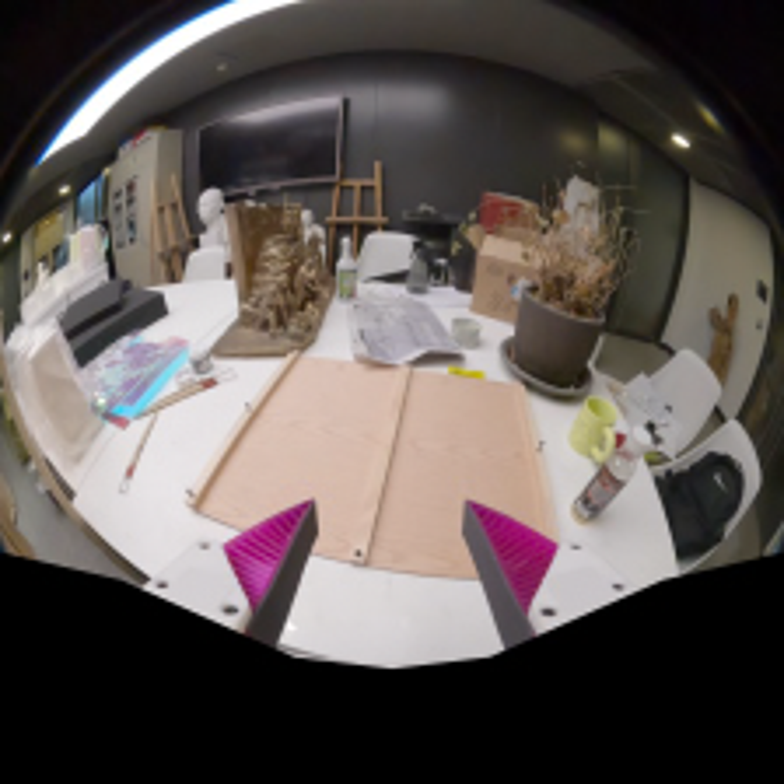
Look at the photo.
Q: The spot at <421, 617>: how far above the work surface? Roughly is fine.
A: Its height is 0 millimetres.
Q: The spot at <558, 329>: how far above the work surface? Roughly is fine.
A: Its height is 167 millimetres.
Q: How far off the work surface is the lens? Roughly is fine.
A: The camera is at 400 millimetres.
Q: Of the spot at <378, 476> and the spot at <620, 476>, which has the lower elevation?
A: It's the spot at <378, 476>.
